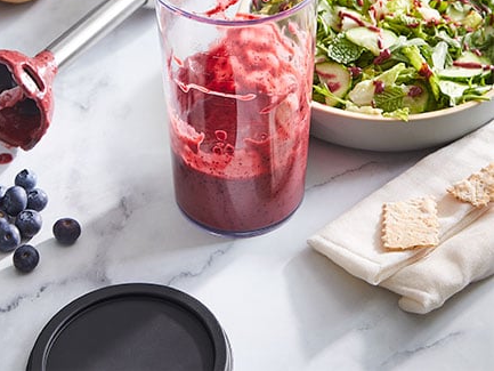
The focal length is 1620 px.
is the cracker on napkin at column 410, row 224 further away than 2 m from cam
no
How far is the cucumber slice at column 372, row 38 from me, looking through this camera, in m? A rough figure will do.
approximately 1.11 m
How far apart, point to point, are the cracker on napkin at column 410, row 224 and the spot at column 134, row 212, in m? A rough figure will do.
approximately 0.19 m
